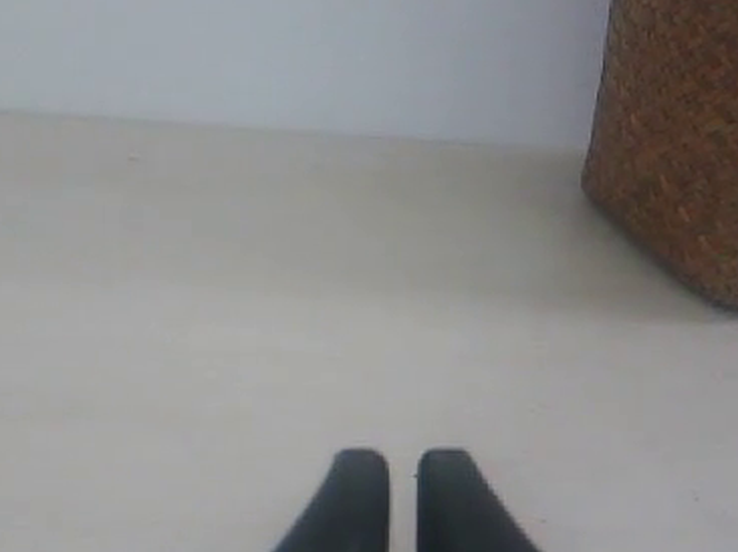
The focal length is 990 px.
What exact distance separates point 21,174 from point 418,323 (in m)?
0.259

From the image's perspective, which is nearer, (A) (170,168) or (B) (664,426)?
(B) (664,426)

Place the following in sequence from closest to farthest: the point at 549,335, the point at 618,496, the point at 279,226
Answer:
the point at 618,496
the point at 549,335
the point at 279,226

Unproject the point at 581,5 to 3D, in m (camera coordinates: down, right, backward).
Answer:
(-0.172, 0.135, -0.628)

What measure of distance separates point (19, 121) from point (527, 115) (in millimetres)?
329

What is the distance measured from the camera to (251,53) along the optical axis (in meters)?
0.637

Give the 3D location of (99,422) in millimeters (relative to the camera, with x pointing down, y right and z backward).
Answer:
(59, -109, -409)

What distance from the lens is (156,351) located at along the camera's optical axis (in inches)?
17.72

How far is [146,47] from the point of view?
24.89 inches

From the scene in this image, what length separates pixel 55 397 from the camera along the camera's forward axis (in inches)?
16.49

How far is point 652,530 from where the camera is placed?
0.377 metres

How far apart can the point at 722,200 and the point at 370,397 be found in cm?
21.2

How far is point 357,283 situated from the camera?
512mm

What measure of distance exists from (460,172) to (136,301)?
242 millimetres

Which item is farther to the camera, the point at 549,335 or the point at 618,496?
the point at 549,335

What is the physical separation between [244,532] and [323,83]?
0.362 m

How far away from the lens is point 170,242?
1.747 feet

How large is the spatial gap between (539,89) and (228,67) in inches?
8.02

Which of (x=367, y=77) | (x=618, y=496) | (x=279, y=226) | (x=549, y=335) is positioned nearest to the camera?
(x=618, y=496)

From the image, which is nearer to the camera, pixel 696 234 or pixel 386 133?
pixel 696 234

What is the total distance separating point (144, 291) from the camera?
49.2 cm

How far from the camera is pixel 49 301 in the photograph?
0.478 m

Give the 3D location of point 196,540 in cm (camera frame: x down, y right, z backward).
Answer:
(9.5, -6.1, -35.8)
